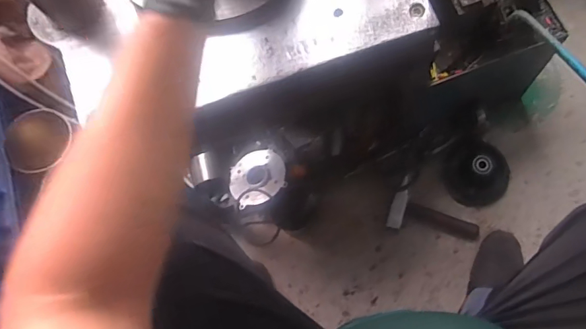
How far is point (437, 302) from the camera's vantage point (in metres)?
0.891

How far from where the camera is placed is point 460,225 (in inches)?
36.76

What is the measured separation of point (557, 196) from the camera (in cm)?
91.6

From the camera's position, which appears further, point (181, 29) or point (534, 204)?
point (534, 204)

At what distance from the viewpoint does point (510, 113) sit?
0.973m

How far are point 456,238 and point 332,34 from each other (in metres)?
0.547

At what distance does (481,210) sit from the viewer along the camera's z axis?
3.098 ft

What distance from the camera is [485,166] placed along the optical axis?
906mm

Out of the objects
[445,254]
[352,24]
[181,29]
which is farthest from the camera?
[445,254]

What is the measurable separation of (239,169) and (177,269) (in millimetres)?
506

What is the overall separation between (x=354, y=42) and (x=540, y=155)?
2.028ft

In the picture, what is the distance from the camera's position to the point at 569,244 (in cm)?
51.2

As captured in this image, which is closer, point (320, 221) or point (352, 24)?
point (352, 24)

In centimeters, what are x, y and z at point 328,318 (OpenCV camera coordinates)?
(7.8, 31.6, 93.1)

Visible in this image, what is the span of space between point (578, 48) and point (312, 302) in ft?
3.072

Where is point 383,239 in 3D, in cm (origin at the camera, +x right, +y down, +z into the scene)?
(19.3, 15.9, 93.9)

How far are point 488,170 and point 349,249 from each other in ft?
1.105

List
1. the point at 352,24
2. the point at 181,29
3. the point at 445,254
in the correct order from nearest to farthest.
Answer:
the point at 181,29 < the point at 352,24 < the point at 445,254

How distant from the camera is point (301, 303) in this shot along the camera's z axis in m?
0.940

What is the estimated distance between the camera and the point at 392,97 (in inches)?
35.92

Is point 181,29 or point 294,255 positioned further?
point 294,255

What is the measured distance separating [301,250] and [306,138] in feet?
0.764

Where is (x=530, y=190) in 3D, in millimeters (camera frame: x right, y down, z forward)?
(526, 57, 934)
